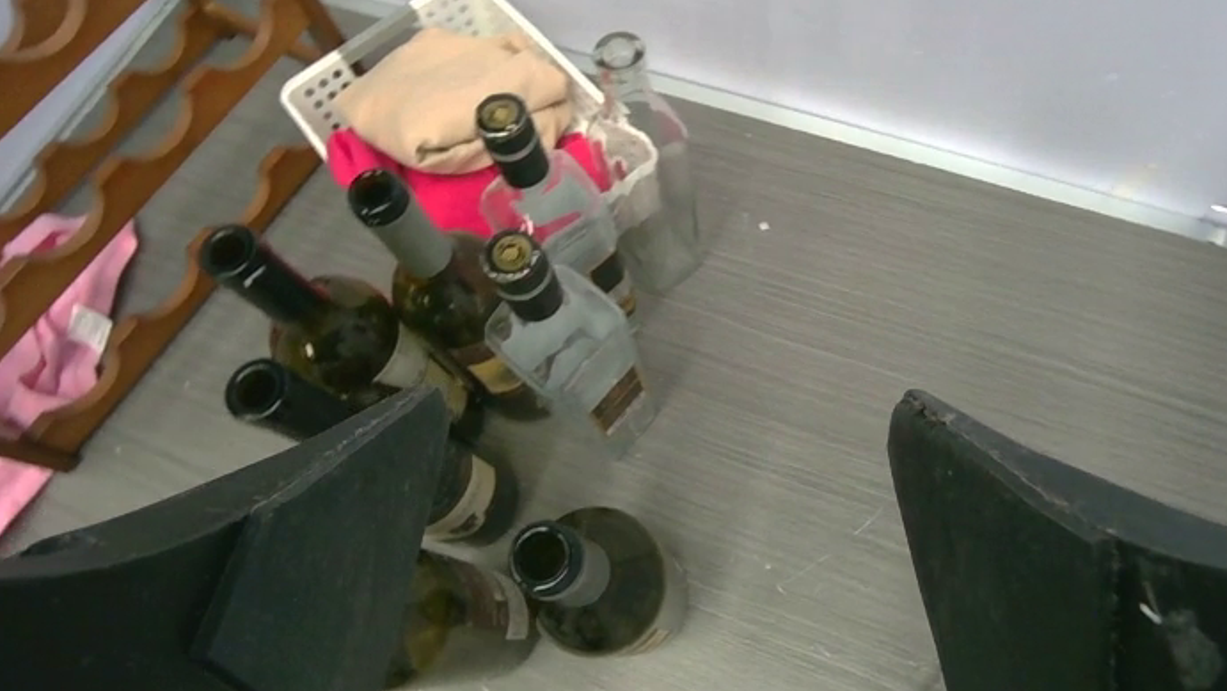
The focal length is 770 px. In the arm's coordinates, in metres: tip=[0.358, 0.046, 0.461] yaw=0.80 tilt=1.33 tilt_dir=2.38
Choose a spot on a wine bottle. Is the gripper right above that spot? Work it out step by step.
Wine bottle: at (556, 329)
Going straight down, the gripper lands at: (707, 608)
Gap right in the picture ≈ -0.072 m
Gap up in the picture ≈ 0.122 m
Picture right, in the arm's axes = (cos(yaw), sin(yaw)) = (cos(0.80), sin(0.80)) = (0.697, 0.717)
Picture up, in the arm's axes = (-sin(yaw), cos(yaw)) = (-0.717, 0.697)
Move = gap right * picture right + gap up * picture up = -0.072 * (0.697, 0.717) + 0.122 * (-0.717, 0.697) = (-0.138, 0.033) m
Target = tip + move = (0.358, 0.046) + (-0.138, 0.033) = (0.220, 0.079) m
Distance to move = sqrt((-0.138)^2 + 0.033^2) = 0.142 m
Lined up (within 0.02 m)? 0.142 >= 0.02, so no
